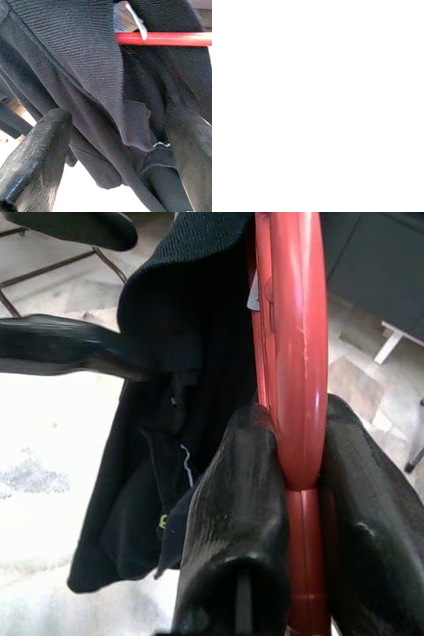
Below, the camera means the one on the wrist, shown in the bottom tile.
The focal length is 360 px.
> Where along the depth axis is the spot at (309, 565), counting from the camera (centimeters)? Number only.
6.5
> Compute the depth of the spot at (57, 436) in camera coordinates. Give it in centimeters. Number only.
102.1
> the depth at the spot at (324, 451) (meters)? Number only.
0.067
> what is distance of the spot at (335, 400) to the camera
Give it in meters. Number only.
0.080
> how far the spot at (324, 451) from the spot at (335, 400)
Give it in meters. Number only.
0.018
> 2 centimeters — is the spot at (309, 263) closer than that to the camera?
No.
